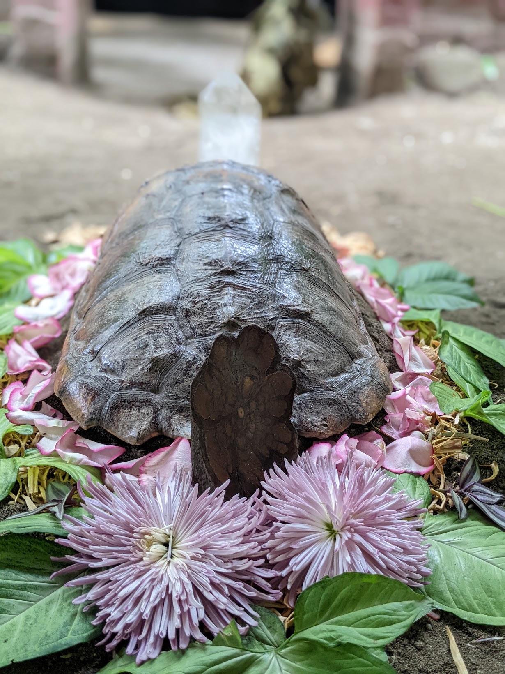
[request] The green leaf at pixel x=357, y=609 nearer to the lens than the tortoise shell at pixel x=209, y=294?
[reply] Yep
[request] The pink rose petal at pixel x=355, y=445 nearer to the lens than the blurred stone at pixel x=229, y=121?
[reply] Yep
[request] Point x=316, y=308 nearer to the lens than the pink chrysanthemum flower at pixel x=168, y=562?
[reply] Nope
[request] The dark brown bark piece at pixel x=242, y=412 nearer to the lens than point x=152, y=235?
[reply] Yep
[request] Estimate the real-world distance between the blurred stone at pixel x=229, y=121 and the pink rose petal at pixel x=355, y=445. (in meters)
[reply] About 0.466 meters.
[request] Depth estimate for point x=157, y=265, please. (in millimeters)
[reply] 728 millimeters, roughly.
